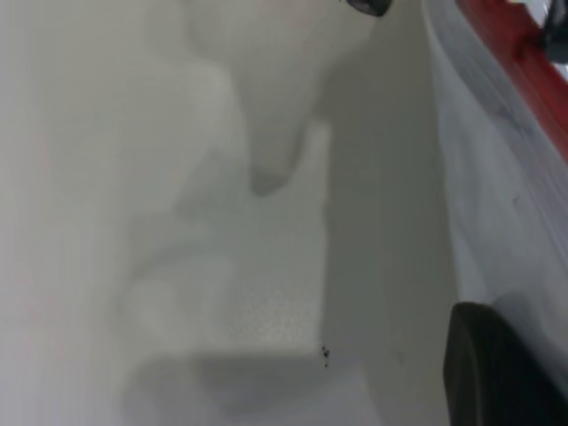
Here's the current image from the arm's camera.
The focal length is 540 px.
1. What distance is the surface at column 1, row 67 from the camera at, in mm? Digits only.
234
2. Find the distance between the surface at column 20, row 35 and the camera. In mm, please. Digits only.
239
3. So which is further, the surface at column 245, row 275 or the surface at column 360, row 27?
surface at column 360, row 27
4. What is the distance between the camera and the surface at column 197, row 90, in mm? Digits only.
240
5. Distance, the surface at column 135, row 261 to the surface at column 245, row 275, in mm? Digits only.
45
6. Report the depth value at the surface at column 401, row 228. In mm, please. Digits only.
225
